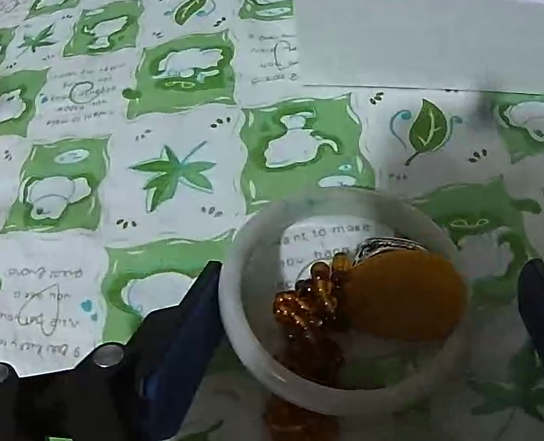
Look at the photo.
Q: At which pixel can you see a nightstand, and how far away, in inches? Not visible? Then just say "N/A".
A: N/A
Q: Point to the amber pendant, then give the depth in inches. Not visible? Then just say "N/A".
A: (411, 298), 4in
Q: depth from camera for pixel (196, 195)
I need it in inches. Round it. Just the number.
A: 6
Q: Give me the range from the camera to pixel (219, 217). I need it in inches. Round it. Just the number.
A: 6
